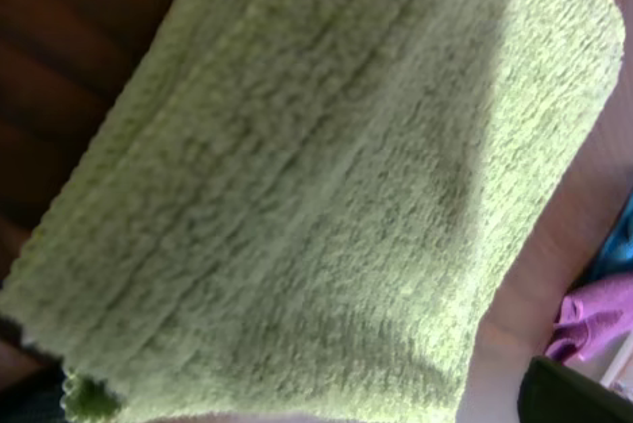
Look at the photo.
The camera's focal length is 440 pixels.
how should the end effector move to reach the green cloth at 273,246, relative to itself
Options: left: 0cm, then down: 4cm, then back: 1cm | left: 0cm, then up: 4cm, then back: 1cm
left: 0cm, then up: 4cm, then back: 1cm
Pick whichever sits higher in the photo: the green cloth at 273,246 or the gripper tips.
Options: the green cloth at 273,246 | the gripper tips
the green cloth at 273,246
